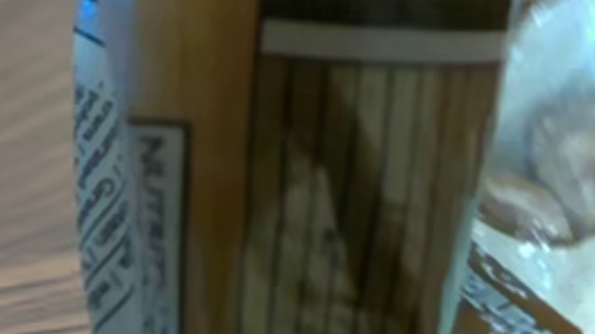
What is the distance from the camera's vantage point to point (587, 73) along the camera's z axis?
26.0 cm

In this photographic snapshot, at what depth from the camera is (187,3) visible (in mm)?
52

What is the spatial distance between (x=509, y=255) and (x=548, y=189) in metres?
0.03

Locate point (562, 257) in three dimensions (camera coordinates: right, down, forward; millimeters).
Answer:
(97, 33, 275)

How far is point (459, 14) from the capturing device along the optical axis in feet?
0.17

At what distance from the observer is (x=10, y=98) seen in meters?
0.30

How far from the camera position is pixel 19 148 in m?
0.30

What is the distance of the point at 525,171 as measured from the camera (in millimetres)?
273

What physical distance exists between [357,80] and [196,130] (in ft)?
0.04

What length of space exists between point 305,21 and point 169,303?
24 mm

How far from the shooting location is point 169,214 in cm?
5.6

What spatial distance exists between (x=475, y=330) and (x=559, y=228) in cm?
4.9

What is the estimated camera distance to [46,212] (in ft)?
1.00

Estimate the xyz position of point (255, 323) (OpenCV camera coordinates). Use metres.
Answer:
(-0.003, 0.012, 0.056)

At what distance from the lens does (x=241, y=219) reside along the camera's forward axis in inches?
2.16

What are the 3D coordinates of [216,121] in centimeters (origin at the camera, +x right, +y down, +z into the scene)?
(-0.6, -0.3, 5.3)
